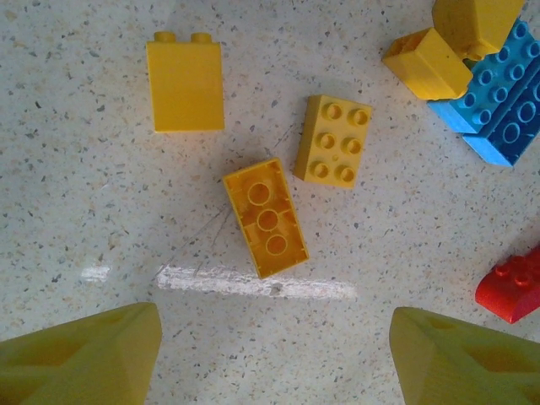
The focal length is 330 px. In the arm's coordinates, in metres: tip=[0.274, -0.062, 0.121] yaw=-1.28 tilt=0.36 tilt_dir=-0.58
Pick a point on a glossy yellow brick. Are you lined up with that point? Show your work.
Glossy yellow brick: at (257, 190)
Going straight down, the gripper lands at: (223, 216)
Offset right in the picture ≈ 0.017 m
Offset up in the picture ≈ 0.019 m
Picture right, in the arm's axes = (cos(yaw), sin(yaw)) = (cos(-1.28), sin(-1.28)) = (0.287, -0.958)
Picture up, in the arm's axes = (-sin(yaw), cos(yaw)) = (0.958, 0.287)
Move = offset right × picture right + offset up × picture up = 0.017 × (0.287, -0.958) + 0.019 × (0.958, 0.287) = (0.023, -0.011) m
Target = tip + move = (0.274, -0.062) + (0.023, -0.011) = (0.297, -0.073) m
Length of the move = √(0.023² + (-0.011)²) = 0.025 m
Lined up (within 0.02 m)? 0.025 ≥ 0.02, so no
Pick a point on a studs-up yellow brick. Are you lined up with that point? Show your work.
Studs-up yellow brick: at (184, 69)
Going straight down, the gripper lands at: (223, 216)
Offset right in the picture ≈ -0.019 m
Offset up in the picture ≈ 0.078 m
Picture right, in the arm's axes = (cos(yaw), sin(yaw)) = (cos(-1.28), sin(-1.28)) = (0.287, -0.958)
Picture up, in the arm's axes = (-sin(yaw), cos(yaw)) = (0.958, 0.287)
Move = offset right × picture right + offset up × picture up = -0.019 × (0.287, -0.958) + 0.078 × (0.958, 0.287) = (0.069, 0.041) m
Target = tip + move = (0.274, -0.062) + (0.069, 0.041) = (0.343, -0.021) m
Length of the move = √(0.069² + 0.041²) = 0.080 m
Lined up (within 0.02 m)? 0.080 ≥ 0.02, so no
